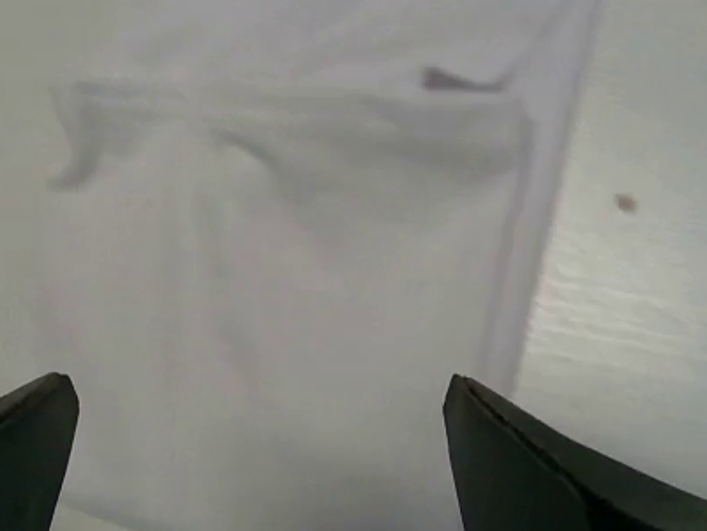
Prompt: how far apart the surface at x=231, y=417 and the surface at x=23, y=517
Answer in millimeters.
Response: About 175 millimetres

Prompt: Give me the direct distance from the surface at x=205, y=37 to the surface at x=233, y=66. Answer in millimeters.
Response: About 22 millimetres

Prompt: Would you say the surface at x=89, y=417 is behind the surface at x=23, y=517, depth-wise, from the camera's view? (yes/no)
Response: Yes

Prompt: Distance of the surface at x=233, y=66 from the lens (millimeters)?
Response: About 312 millimetres

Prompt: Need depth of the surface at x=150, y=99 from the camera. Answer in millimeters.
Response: About 323 millimetres

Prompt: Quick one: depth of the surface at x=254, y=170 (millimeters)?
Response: About 302 millimetres

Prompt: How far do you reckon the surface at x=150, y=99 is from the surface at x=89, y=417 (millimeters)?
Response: About 151 millimetres

